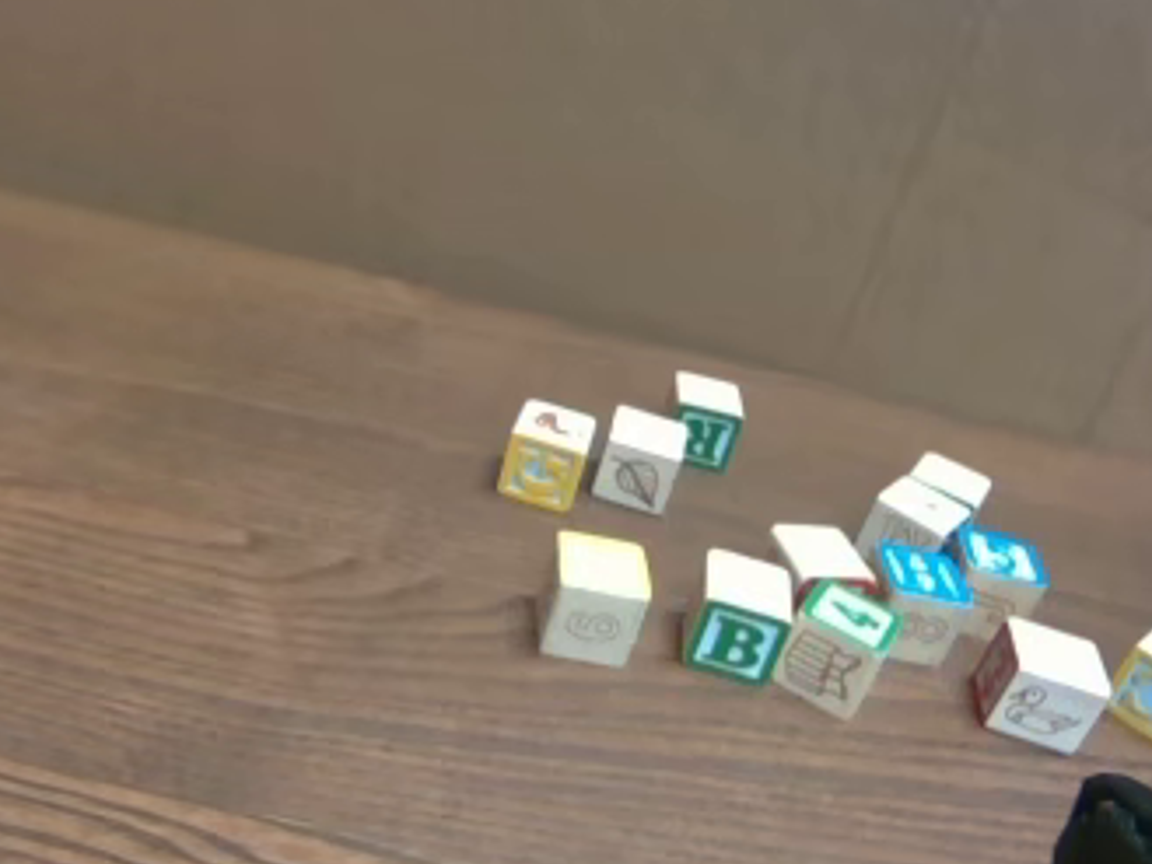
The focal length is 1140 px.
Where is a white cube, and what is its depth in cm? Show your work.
Position in the image: (1038, 680)
Opposite edges: (1023, 740), (1059, 631)
Apparent size = sqrt((1059 - 1023)^2 + (740 - 631)^2) = 115 px
Physical size: about 4.0 cm
Depth = focal length * physical size / apparent size = 1140 * 4.0 / 115 = 39.7 cm
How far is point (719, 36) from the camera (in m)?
0.559
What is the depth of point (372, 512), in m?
0.431
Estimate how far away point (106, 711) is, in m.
0.321
